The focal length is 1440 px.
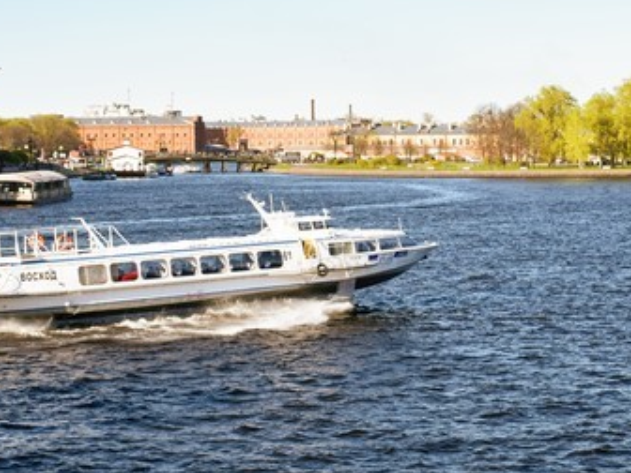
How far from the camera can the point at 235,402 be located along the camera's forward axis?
40604 mm

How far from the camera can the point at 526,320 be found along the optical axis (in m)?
57.2

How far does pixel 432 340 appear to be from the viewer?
170 feet

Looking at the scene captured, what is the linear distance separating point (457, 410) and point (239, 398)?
6.33m

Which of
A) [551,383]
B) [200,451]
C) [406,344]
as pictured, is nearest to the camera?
[200,451]

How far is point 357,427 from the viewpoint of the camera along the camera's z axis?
37.5m

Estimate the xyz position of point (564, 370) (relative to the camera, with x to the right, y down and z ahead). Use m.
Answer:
(7.88, 4.25, 45.18)

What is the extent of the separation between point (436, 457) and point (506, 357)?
14526mm

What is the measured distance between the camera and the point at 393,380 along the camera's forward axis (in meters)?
43.9

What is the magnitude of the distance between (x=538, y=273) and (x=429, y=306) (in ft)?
53.8

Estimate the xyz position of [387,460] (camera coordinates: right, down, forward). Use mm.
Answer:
(1701, 5284, 33753)

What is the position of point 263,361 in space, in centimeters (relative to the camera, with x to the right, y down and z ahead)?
(-168, 409, 4713)

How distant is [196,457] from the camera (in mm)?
34429

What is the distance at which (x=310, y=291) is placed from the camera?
2230 inches

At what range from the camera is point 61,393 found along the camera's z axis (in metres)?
42.5

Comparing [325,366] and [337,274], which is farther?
[337,274]

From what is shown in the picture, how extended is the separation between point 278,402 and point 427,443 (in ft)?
21.6

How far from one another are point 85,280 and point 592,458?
25214mm

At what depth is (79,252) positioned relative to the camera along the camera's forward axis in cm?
5365

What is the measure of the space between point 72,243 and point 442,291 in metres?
19.1

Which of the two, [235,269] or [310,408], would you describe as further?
[235,269]

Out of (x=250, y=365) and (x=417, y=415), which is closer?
(x=417, y=415)

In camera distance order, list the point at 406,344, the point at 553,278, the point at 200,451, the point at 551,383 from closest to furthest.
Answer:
the point at 200,451 → the point at 551,383 → the point at 406,344 → the point at 553,278
